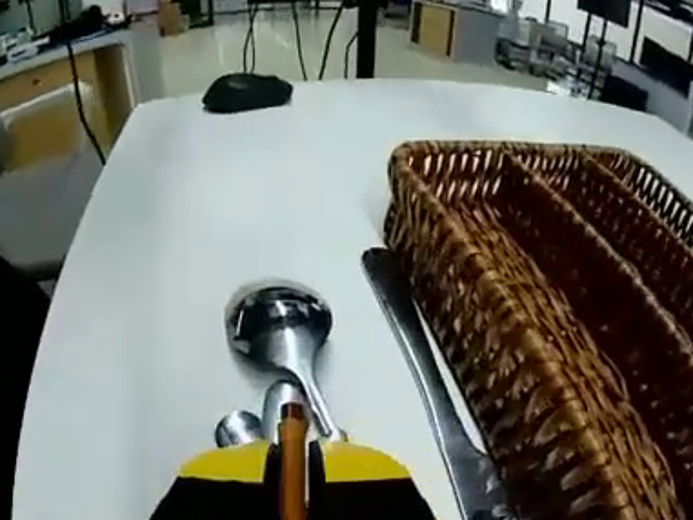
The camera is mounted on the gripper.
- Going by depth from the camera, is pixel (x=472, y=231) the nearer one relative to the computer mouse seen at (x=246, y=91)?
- Yes.
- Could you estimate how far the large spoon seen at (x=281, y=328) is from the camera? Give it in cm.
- 16.2cm.
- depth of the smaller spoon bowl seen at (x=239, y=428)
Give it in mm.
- 132mm.
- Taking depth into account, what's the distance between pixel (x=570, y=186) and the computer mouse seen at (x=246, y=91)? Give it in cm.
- 32.7cm.
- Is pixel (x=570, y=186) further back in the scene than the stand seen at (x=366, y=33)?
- No.
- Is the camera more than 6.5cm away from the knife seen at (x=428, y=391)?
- Yes.
